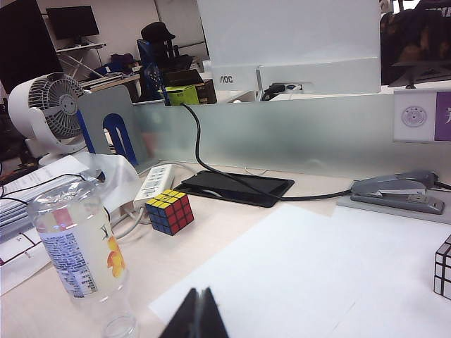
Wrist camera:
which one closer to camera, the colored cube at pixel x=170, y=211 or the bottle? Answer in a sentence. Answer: For the colored cube at pixel x=170, y=211 versus the bottle, closer to the camera is the bottle.
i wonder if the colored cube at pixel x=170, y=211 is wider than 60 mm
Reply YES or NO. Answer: YES
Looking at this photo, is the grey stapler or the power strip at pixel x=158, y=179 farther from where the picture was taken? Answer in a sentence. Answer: Given the grey stapler and the power strip at pixel x=158, y=179, the farther one from the lens is the power strip.
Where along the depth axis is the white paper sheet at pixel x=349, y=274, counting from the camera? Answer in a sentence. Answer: The white paper sheet at pixel x=349, y=274 sits 417 mm from the camera.
